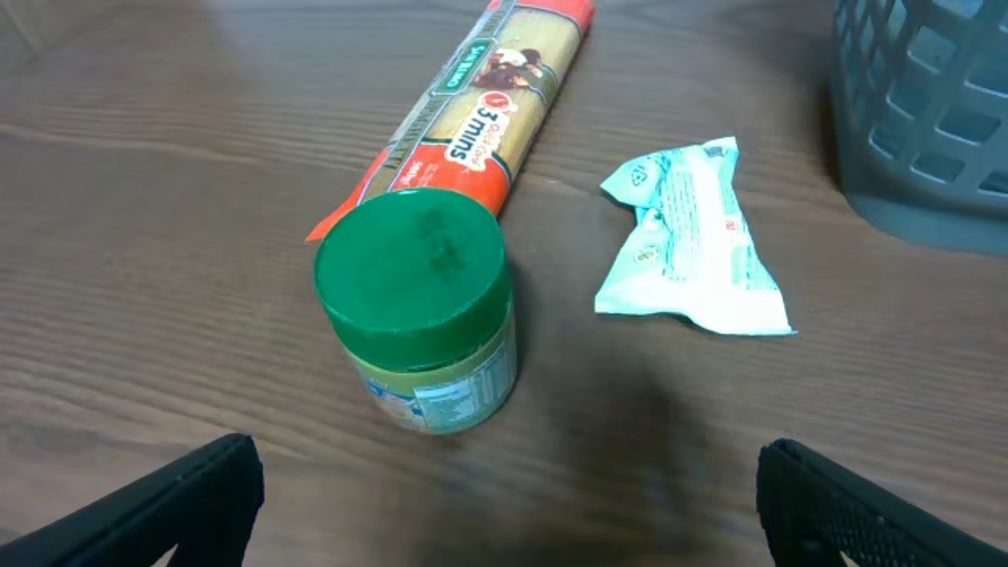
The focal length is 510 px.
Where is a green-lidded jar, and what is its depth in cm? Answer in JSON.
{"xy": [411, 262], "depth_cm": 17.1}
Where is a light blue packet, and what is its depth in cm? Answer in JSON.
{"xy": [687, 270], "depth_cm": 22.2}
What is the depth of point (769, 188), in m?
0.302
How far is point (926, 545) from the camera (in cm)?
5.8
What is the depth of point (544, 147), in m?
0.338
